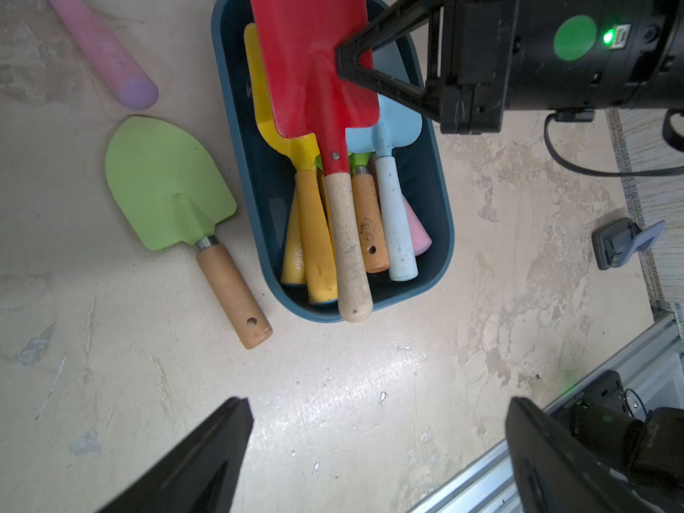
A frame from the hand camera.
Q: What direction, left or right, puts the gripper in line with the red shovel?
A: left
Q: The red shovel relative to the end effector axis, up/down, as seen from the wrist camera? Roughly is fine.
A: up 83 millimetres
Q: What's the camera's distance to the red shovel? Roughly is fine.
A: 175 millimetres
